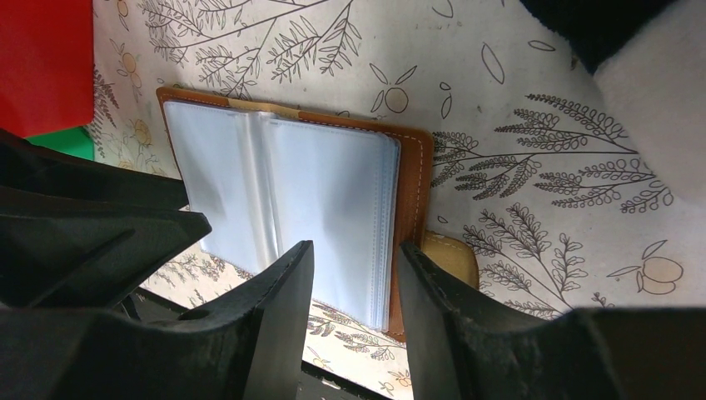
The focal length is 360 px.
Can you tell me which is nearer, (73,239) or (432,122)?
(432,122)

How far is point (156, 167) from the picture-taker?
24.1 centimetres

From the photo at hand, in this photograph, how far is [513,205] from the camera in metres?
0.123

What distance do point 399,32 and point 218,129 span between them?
0.326ft

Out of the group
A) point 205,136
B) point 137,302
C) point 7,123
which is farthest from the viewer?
point 137,302

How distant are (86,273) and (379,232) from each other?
0.135m

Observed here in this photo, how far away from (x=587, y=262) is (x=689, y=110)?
6.7cm

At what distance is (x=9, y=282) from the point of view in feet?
0.471

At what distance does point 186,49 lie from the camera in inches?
7.02

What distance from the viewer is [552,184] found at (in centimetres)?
11.4

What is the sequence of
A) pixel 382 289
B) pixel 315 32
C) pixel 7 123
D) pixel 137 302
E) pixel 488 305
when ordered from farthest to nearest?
pixel 137 302 > pixel 7 123 > pixel 382 289 > pixel 315 32 > pixel 488 305

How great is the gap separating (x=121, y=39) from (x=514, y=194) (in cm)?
22.4

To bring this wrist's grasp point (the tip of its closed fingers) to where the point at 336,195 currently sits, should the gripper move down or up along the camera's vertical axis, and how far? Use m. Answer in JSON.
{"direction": "up", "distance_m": 0.022}

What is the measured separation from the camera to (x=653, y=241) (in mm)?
105

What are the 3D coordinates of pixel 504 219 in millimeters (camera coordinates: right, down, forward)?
(53, 5, 127)

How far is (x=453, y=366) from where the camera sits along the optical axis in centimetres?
6.2

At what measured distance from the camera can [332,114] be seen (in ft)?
0.485

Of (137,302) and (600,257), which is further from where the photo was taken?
(137,302)

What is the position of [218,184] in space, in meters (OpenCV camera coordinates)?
(-0.074, -0.010, 0.192)

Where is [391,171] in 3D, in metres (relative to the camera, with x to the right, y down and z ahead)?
(0.013, -0.012, 0.134)

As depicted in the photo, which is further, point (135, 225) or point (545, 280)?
point (135, 225)

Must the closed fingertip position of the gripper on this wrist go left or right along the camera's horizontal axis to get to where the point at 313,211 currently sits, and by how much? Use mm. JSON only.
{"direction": "left", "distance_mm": 19}

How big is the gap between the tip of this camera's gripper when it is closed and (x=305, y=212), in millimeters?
32

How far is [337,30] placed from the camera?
0.131 metres

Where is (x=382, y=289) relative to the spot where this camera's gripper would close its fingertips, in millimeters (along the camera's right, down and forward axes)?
(12, 19, 10)

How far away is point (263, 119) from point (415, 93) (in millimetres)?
71
